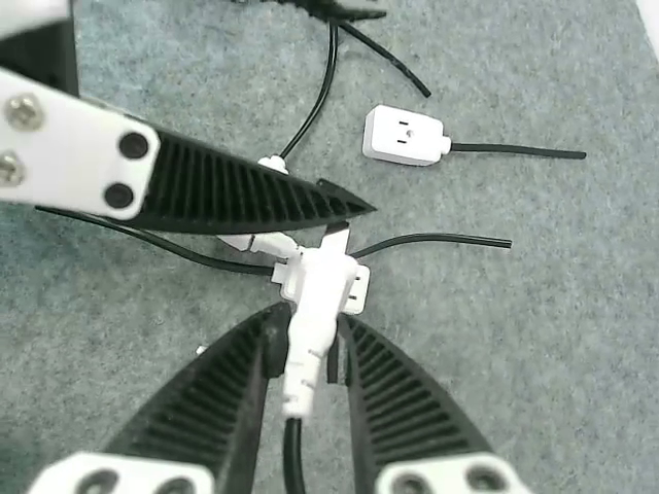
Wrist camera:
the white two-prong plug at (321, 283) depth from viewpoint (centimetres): 11
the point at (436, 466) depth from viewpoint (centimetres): 7
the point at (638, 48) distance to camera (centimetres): 40
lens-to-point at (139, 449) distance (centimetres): 8
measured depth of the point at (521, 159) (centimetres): 35
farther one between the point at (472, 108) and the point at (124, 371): point at (472, 108)
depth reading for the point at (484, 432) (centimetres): 32
